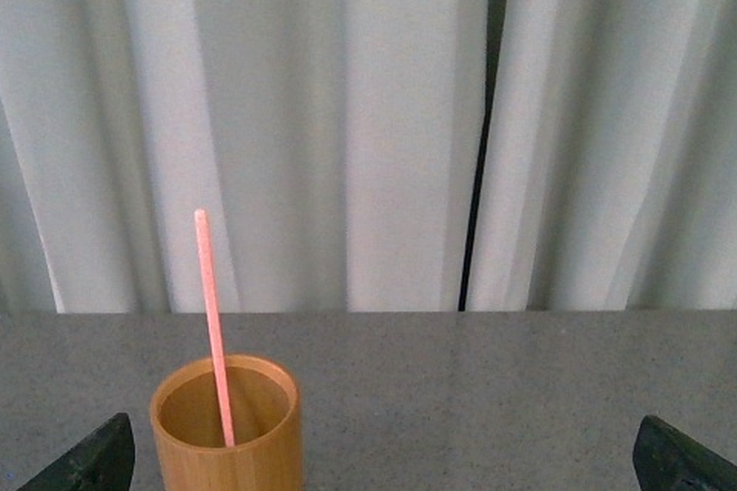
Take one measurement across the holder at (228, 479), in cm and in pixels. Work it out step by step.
Real size ≈ 7.5 cm
Edge pixels: (165, 481), (302, 476)
Size in pixels = √((302 - 165)² + (481 - 476)²) = 137 px
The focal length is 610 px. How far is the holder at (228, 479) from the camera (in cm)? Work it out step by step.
Distance = focal length × real size / size in pixels = 610 × 7.5 / 137 = 33.4 cm
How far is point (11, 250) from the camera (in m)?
0.683
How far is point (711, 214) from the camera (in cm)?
63.3
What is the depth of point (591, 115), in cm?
58.0
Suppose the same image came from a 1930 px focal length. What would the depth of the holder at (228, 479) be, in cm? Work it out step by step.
Distance = focal length × real size / size in pixels = 1930 × 7.5 / 137 = 105.7 cm
